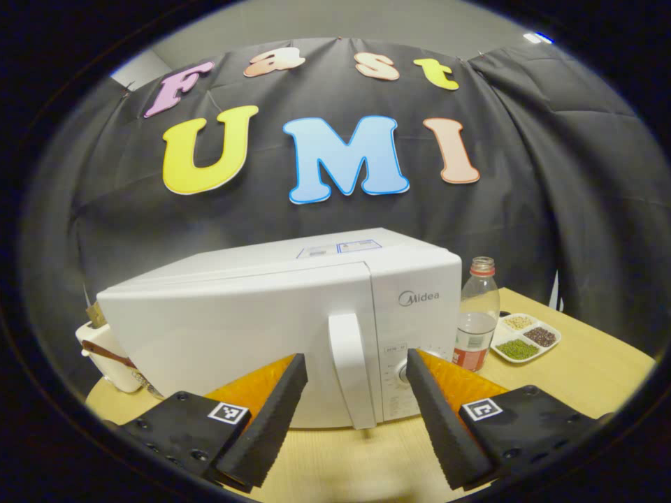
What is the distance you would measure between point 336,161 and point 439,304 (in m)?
0.59

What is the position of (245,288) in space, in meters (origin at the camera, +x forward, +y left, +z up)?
(0.162, 0.071, -0.033)

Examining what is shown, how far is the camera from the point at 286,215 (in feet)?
2.08

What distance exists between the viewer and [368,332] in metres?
0.17

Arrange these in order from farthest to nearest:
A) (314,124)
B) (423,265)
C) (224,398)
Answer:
1. (314,124)
2. (423,265)
3. (224,398)

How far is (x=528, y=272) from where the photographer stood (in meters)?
0.64

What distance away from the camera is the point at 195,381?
0.590 ft

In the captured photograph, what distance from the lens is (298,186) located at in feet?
2.05

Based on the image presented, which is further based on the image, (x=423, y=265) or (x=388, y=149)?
(x=388, y=149)

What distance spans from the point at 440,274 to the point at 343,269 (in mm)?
78

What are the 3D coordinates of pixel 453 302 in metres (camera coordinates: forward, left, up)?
(0.168, -0.102, -0.051)

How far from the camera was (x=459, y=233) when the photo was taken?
2.122 feet

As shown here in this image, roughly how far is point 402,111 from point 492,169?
42.1 centimetres

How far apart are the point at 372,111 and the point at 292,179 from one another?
1.290 ft

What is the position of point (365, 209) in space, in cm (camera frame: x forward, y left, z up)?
(65.7, -9.0, 14.6)

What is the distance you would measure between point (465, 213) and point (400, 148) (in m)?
0.33

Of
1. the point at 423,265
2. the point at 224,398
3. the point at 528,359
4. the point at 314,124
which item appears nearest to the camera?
the point at 224,398

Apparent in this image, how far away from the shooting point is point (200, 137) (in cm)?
55.4

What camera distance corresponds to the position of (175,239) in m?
0.57

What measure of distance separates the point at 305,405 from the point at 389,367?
0.366 ft

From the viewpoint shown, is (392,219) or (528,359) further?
(392,219)

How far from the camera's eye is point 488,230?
64.0cm

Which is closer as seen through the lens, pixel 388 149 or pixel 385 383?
pixel 385 383
